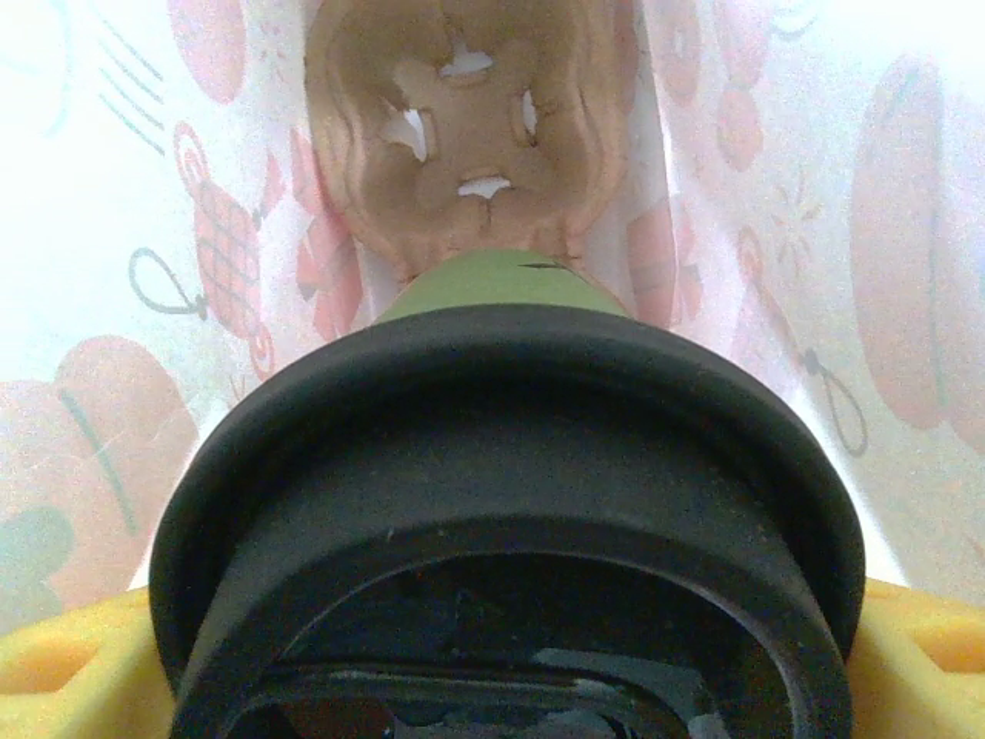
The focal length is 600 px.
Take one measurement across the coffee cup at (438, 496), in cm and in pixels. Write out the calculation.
Actual span ≈ 7.1 cm
Edge pixels: (175, 497), (846, 495)
Span in pixels = √((846 − 175)² + (497 − 495)²) = 671 px
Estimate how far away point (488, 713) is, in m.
0.07
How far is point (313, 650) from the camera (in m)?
0.06
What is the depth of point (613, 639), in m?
0.06
